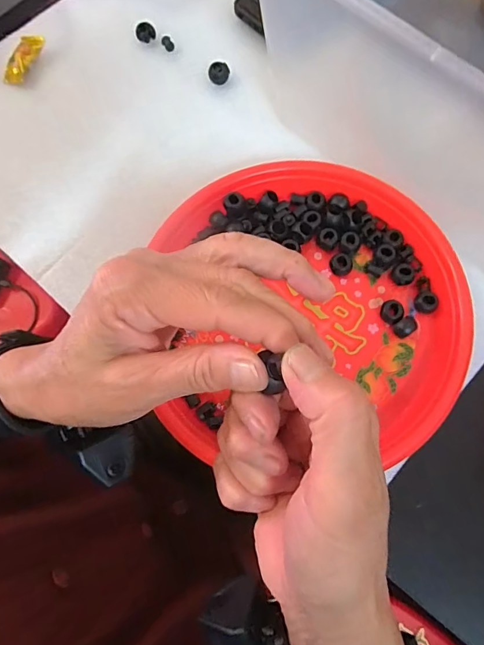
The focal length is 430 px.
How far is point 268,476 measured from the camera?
0.582ft

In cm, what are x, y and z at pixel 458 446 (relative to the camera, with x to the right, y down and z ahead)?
(27.5, 15.6, 50.2)

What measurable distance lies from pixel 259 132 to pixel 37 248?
210 mm

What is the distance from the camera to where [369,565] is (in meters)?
0.146

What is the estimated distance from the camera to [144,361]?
0.574ft

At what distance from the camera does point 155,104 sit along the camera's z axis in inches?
16.02

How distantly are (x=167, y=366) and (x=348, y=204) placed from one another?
0.233 metres

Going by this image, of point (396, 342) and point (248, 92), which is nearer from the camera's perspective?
point (396, 342)

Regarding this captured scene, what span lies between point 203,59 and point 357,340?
0.967ft

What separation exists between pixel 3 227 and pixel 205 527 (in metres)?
0.308

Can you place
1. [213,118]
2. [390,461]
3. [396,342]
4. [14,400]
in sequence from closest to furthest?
[14,400], [390,461], [396,342], [213,118]

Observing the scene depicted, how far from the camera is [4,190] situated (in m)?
0.384

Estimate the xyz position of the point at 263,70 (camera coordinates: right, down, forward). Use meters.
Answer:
(0.024, -0.228, 0.397)

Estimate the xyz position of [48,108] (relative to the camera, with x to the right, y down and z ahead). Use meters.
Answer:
(-0.168, -0.191, 0.409)

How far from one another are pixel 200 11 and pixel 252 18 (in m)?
0.052

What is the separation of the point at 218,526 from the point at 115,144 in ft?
1.160

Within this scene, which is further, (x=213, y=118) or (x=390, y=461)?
(x=213, y=118)

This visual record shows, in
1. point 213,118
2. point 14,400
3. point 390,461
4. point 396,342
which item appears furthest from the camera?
point 213,118

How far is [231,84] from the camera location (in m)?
0.402

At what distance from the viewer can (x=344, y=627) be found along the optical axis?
0.151m

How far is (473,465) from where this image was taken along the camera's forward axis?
1.567ft

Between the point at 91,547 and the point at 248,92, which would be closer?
the point at 91,547

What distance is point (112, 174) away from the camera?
0.389 m
